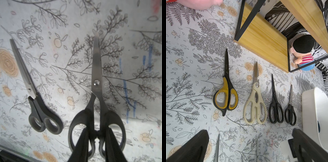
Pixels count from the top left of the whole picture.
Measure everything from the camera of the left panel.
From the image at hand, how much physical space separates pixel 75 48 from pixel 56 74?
4.1 centimetres

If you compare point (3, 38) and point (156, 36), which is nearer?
point (156, 36)

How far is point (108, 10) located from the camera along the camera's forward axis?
6.9 cm

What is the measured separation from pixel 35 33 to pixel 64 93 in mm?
72

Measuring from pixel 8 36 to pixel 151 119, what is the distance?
0.190m

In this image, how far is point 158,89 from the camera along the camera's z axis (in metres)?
0.071

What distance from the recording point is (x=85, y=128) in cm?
8.6

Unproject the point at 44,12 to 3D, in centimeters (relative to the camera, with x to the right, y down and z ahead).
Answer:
(-3.4, -6.2, 9.6)

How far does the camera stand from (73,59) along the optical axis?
0.330 ft

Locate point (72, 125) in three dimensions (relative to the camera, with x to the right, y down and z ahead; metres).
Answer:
(-0.008, 0.041, 0.094)

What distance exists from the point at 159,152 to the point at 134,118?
2.03 inches

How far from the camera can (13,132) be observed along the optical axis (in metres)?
0.248

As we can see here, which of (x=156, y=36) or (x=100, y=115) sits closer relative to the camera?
(x=156, y=36)

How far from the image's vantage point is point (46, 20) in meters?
0.098

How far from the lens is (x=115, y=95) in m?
0.092

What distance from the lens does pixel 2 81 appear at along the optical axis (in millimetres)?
181

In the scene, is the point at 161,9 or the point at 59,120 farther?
the point at 59,120
